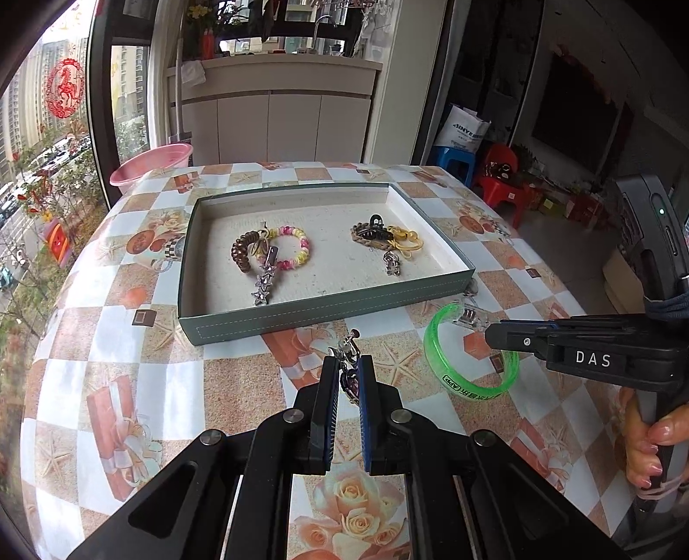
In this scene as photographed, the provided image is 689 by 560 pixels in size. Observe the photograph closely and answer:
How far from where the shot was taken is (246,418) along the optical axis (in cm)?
16.3

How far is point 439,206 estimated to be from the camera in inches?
17.74

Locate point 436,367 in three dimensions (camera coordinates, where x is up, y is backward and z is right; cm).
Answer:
(-5.4, -15.2, 5.7)

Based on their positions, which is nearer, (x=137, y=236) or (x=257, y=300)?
(x=257, y=300)

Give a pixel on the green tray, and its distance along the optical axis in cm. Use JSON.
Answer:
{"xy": [320, 317], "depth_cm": 22.6}

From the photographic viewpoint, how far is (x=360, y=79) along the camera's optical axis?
3.917 ft

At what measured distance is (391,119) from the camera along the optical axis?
1302mm

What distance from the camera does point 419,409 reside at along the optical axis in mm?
184

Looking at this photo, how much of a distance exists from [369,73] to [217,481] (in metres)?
1.660

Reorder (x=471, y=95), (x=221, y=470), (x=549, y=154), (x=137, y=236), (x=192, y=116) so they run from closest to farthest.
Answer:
(x=221, y=470)
(x=137, y=236)
(x=192, y=116)
(x=471, y=95)
(x=549, y=154)

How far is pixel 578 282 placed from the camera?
1.495 metres

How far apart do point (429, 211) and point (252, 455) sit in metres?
0.439

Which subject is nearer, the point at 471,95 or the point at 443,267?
the point at 443,267

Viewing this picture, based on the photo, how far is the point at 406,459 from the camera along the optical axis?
6.2cm

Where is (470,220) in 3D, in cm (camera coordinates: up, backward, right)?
(10.7, -42.9, 22.2)

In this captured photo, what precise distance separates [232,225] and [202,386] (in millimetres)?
217

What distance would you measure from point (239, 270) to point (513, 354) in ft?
0.863

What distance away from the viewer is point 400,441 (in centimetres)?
6.9
